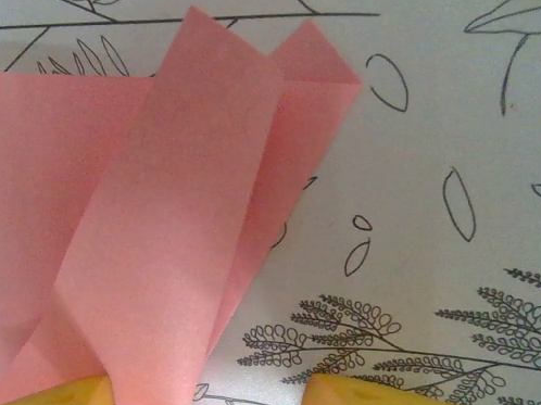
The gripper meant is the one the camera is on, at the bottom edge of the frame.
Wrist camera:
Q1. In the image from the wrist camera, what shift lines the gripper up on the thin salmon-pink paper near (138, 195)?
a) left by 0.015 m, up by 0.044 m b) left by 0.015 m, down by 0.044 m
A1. a

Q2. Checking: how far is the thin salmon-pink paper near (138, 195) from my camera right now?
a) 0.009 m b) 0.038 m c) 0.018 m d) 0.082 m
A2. d

